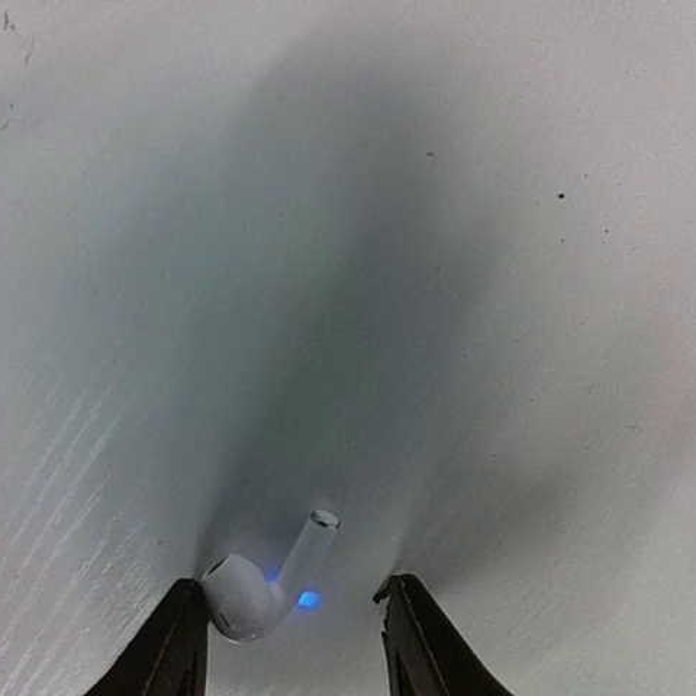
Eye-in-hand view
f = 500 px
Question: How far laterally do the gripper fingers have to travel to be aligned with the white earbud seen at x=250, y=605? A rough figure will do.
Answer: Left: 1 cm

